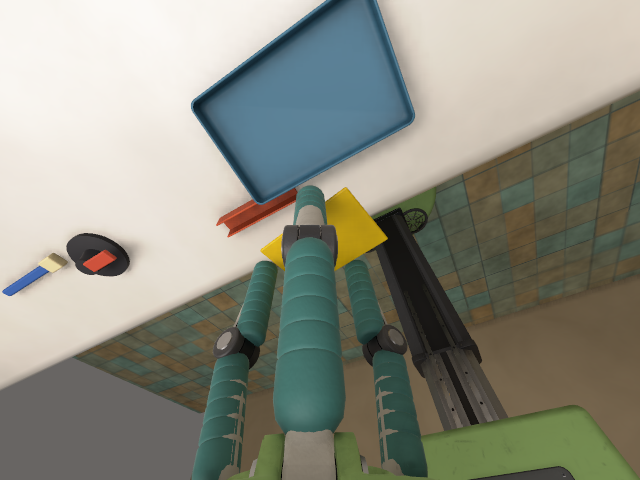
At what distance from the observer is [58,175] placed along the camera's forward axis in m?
0.348

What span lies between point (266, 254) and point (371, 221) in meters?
0.061

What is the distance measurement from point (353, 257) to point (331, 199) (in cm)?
4.0

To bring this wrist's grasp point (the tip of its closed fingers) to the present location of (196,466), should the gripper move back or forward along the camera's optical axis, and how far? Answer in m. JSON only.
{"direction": "back", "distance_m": 0.058}

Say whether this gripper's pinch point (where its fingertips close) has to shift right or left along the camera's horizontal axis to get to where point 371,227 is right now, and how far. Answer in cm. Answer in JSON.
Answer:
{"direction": "right", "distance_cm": 3.2}

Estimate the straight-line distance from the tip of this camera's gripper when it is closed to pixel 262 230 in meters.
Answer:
0.296

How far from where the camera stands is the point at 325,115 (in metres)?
0.299

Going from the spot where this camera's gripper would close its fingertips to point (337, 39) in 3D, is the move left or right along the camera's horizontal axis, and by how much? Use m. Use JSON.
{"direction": "right", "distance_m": 0.023}

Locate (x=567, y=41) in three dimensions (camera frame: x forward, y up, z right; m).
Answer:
(0.278, 0.220, 0.274)

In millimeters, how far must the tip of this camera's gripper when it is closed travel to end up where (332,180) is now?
254

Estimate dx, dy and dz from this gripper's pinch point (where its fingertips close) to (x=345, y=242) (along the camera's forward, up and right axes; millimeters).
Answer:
(6, 9, 19)

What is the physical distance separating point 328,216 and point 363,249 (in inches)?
1.17

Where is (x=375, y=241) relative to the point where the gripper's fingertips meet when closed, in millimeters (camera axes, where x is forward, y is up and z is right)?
(6, 10, 35)

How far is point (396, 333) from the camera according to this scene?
0.111m

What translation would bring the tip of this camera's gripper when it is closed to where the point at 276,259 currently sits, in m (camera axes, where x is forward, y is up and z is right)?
(0.012, 0.000, -0.020)

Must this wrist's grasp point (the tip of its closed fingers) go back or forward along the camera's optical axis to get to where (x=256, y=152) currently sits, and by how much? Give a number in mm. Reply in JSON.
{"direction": "forward", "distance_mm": 191}

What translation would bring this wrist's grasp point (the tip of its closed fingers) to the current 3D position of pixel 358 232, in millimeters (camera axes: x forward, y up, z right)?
(2, 15, 25)

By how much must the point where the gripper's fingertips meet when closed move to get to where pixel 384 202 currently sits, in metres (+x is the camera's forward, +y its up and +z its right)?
(0.262, 0.070, 0.106)

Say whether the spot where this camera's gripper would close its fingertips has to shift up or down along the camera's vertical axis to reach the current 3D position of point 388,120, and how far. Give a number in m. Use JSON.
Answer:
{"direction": "up", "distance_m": 0.153}

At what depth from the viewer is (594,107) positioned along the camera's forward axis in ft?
1.067
